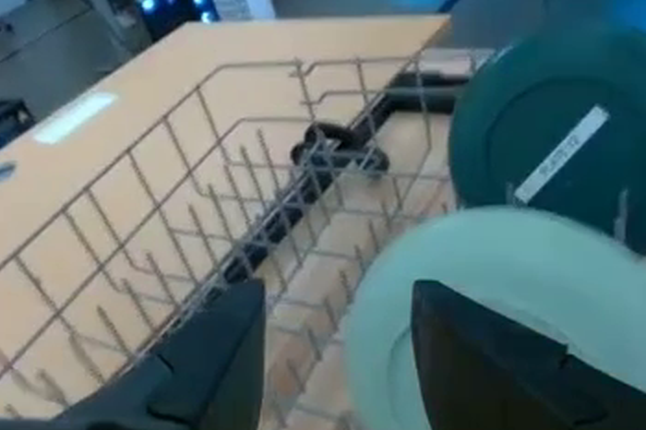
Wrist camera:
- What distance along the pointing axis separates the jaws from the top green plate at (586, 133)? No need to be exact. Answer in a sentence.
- Projected onto the approach axis, the distance from the fingertips to the top green plate at (586, 133) comes to 33 cm.
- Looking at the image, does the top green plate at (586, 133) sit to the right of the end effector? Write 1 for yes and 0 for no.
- 1
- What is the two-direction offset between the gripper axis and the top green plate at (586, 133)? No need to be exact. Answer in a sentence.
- In the gripper's frame, pointing the fingers straight at the top green plate at (586, 133) calls for a shift of 21 cm right and 4 cm down.
